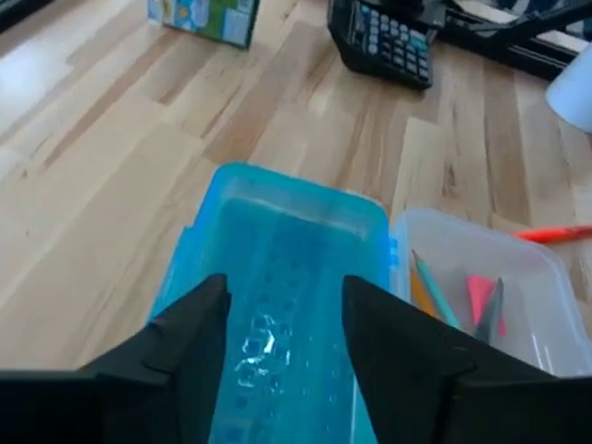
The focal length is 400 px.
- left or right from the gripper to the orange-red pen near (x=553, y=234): right
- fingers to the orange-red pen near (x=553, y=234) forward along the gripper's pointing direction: 24 cm
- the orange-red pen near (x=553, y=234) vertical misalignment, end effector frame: down 8 cm
